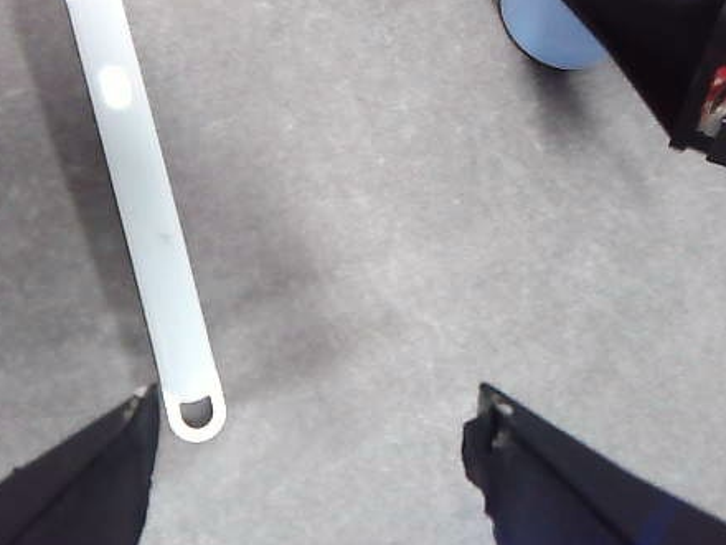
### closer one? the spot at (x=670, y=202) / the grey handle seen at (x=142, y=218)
the grey handle seen at (x=142, y=218)

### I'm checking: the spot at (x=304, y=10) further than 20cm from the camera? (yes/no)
yes

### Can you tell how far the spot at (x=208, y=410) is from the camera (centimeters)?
25.6cm

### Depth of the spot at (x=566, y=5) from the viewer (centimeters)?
29.1cm

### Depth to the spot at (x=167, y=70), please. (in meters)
0.284m

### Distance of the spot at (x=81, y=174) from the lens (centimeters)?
26.3cm

